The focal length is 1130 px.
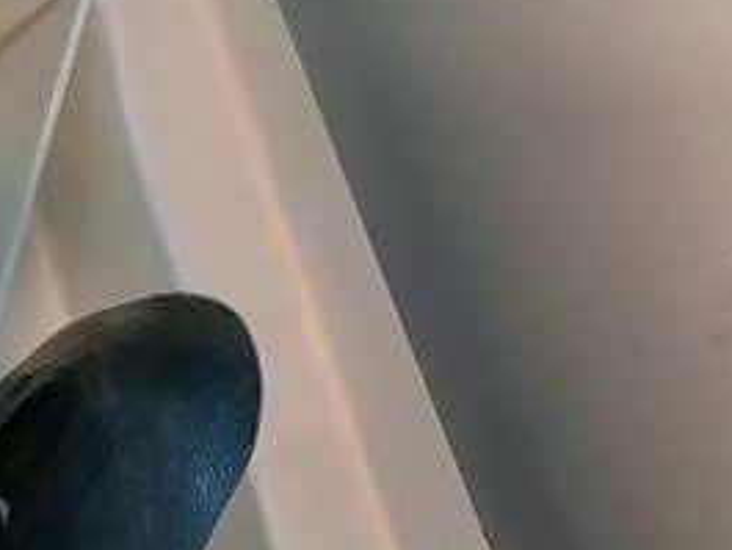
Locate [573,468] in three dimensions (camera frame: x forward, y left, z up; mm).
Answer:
(69, -13, -12)

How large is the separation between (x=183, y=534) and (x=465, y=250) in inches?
1.29

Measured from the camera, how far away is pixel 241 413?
0.097 meters

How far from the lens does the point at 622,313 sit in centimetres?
6.6

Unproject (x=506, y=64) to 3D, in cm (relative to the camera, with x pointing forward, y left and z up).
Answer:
(6.8, -0.9, 1.3)

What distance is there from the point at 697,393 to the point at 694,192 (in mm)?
12

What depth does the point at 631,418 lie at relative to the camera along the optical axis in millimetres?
66

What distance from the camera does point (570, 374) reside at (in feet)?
0.223

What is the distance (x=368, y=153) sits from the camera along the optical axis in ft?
0.248

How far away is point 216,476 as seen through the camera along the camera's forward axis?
3.64 inches

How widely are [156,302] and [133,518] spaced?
2.2 cm

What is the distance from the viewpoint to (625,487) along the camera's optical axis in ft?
0.220

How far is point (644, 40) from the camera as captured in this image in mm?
66

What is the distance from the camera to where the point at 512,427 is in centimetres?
7.2

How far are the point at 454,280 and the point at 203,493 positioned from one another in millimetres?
30

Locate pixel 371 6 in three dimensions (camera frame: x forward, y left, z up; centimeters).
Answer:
(7.2, -0.1, 1.7)
